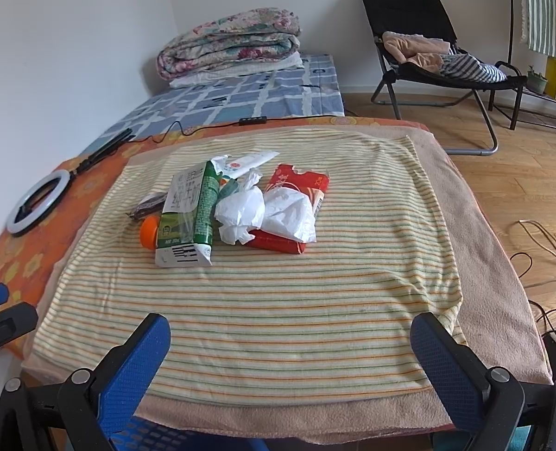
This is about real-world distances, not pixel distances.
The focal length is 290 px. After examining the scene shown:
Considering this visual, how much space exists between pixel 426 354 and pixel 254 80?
126.1 centimetres

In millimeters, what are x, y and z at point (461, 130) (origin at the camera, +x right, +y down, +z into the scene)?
(942, -502, 1192)

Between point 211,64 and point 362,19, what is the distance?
98.4 cm

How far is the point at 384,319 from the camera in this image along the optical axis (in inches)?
9.76

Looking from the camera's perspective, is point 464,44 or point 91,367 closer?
point 91,367

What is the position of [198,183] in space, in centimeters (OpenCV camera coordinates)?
(-9.5, -5.0, 32.9)

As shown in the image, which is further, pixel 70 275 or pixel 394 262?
pixel 70 275

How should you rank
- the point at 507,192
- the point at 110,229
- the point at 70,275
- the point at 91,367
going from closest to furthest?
the point at 91,367
the point at 70,275
the point at 110,229
the point at 507,192

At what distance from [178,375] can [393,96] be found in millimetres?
1313

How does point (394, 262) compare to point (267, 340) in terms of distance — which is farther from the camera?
point (394, 262)

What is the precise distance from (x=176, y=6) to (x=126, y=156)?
149.6 cm

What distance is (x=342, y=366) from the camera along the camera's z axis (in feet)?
0.737

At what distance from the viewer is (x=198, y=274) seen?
1.049 feet

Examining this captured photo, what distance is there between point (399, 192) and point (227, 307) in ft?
0.921

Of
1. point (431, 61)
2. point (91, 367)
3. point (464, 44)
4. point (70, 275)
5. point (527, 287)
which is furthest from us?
point (464, 44)

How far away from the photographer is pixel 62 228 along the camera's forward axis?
0.476 m

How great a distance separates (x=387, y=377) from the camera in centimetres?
20.8

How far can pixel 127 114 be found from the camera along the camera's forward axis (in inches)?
46.20

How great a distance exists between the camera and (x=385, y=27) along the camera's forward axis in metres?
1.178

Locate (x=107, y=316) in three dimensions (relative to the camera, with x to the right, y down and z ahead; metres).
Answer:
(-0.209, 0.109, 0.291)

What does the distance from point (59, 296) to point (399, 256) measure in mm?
462

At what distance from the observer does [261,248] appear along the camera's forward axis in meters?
0.338

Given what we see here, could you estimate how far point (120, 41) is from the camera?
1020 millimetres
